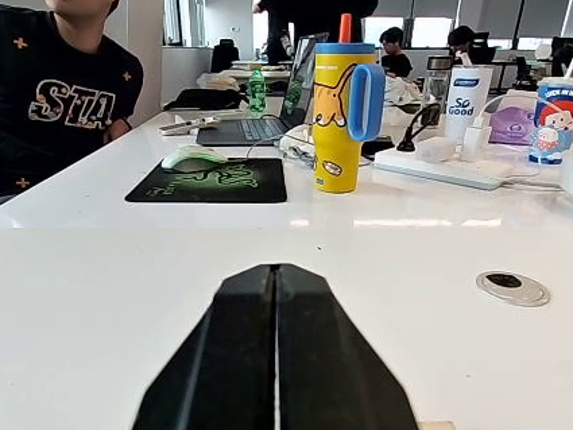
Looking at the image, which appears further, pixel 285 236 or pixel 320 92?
pixel 320 92

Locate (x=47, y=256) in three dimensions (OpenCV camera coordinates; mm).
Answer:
(-248, 44, 413)

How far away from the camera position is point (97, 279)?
0.370 meters

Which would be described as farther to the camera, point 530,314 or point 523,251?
point 523,251

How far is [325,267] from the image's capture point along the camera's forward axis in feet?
1.324

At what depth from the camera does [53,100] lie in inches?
42.15

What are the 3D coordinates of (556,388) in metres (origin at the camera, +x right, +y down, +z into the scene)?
(0.170, 0.110, 0.257)

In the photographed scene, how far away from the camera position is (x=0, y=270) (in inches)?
15.07

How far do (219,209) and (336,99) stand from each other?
22.8 cm

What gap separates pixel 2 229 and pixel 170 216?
0.642 feet

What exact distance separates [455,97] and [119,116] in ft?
3.028

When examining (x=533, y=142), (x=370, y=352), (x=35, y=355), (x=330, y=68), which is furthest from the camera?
(x=533, y=142)

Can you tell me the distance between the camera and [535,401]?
24.7 cm

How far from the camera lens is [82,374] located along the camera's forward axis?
0.257 meters

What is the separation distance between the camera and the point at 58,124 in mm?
1090

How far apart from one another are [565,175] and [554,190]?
87 millimetres

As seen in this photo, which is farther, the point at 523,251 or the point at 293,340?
the point at 523,251

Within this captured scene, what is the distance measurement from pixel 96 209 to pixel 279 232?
0.876 ft

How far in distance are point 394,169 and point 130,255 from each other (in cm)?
51.5

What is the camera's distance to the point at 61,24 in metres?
1.052

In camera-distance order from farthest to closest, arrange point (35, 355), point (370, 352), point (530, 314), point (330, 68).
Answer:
1. point (330, 68)
2. point (530, 314)
3. point (35, 355)
4. point (370, 352)

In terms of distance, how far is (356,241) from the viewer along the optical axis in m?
0.463

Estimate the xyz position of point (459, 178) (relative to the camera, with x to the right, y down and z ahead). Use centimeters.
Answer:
(28.3, -5.8, 69.2)
